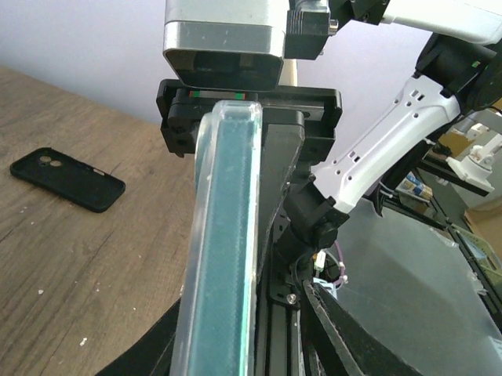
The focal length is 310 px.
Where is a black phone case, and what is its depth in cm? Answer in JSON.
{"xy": [45, 168], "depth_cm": 47.2}
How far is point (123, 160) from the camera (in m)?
0.56
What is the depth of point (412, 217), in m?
0.83
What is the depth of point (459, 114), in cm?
36.7
